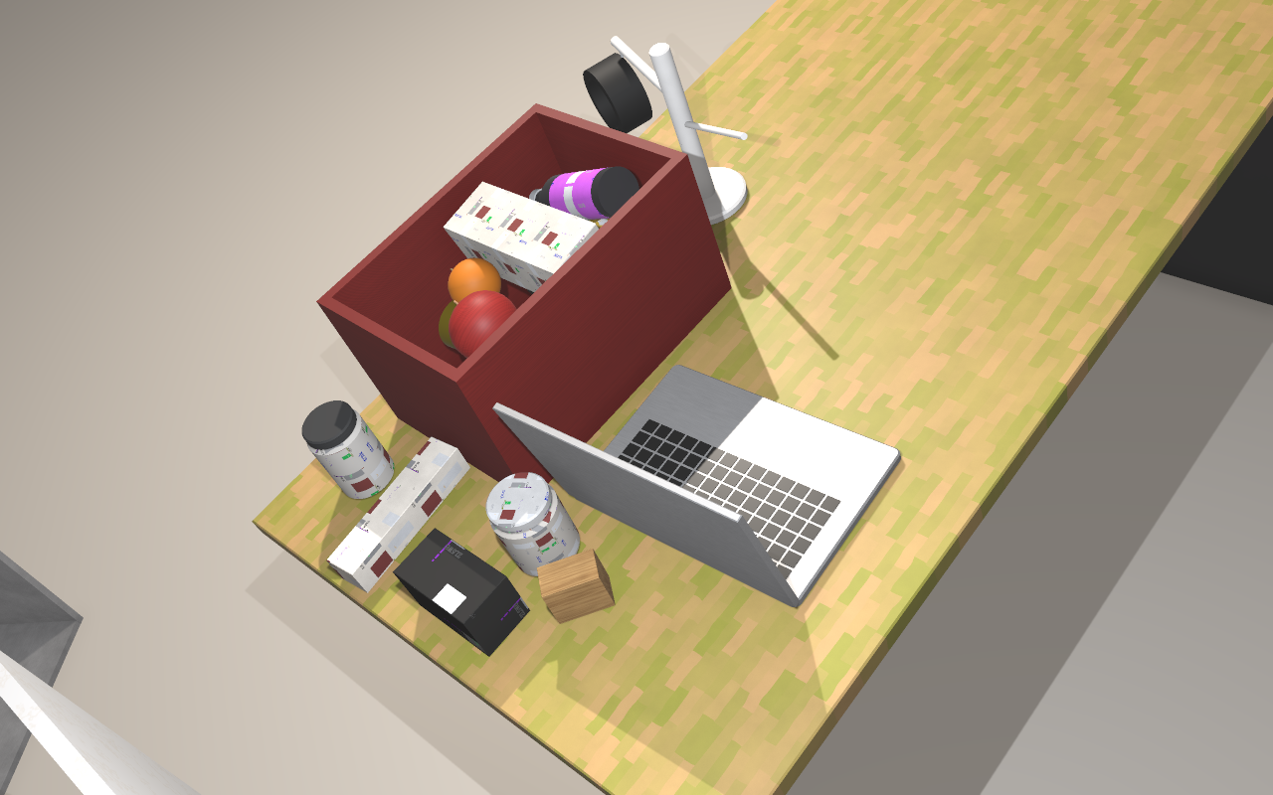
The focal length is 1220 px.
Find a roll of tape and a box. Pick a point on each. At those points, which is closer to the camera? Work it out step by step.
Roll of tape: pixel (619, 93), depth ~ 162.5 cm
Box: pixel (399, 514), depth ~ 140.7 cm
Compare the depths: 140.7 < 162.5
Closer to the camera: box
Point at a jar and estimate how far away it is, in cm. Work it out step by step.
Pixel: (347, 449)
Opposite edges: (316, 407), (379, 491)
Apparent size = sqrt((379 - 316)**2 + (491 - 407)**2) = 105 px
Physical size ~ 12.7 cm
Depth = focal length * physical size / apparent size = 1220 * 12.7 / 105 = 147.6 cm
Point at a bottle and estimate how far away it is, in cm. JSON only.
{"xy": [589, 192], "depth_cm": 141.8}
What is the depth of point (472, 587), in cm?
126.8
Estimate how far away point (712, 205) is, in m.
1.636
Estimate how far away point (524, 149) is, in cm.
153.8
